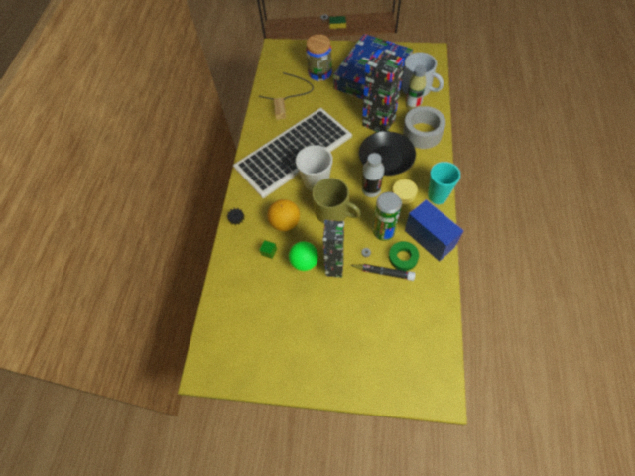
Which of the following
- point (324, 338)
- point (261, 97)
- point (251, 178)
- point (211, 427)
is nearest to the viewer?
point (324, 338)

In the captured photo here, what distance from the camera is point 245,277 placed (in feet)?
3.204

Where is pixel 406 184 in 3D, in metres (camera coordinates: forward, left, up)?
(1.047, -0.219, 0.131)

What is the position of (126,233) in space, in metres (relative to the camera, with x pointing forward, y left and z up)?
(1.046, 0.471, 0.011)

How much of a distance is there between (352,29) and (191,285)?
65.36 inches

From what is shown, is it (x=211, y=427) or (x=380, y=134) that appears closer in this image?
(x=380, y=134)

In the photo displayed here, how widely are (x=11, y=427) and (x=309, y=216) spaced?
4.297 feet

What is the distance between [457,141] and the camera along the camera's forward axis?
1929 millimetres

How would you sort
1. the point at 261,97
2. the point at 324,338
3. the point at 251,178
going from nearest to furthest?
1. the point at 324,338
2. the point at 251,178
3. the point at 261,97

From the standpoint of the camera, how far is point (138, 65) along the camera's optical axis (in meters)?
1.048

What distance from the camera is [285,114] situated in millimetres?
1183

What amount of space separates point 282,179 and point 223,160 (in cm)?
73.8

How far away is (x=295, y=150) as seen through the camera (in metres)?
1.121

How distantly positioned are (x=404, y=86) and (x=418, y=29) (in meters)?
1.336

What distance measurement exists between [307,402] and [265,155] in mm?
622

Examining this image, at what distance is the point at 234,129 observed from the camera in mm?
2033

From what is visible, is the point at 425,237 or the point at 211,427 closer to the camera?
the point at 425,237

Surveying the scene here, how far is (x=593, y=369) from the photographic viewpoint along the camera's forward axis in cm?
144.2

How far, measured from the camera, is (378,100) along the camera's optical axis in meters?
1.058

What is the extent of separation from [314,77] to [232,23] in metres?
1.456

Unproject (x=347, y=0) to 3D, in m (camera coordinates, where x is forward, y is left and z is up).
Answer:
(2.449, -0.175, 1.372)

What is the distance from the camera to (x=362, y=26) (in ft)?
7.587
